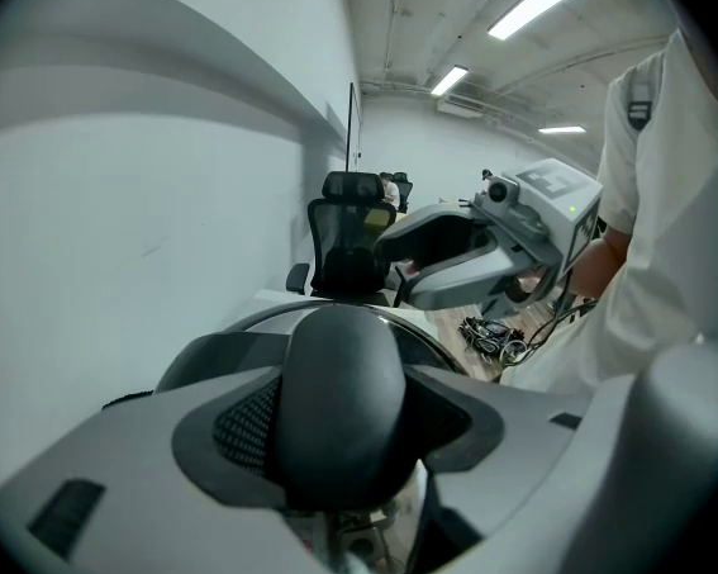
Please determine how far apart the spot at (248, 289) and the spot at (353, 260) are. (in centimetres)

About 64.5 cm, straight-line.

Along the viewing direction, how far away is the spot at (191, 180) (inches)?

About 13.1 in.

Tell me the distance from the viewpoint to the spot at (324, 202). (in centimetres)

Roughly 101.4 cm.

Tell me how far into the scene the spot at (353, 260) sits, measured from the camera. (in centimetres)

Maybe 115.9 cm.

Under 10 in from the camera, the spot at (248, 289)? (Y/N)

N

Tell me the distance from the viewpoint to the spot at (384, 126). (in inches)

Looks like 141.3 in.

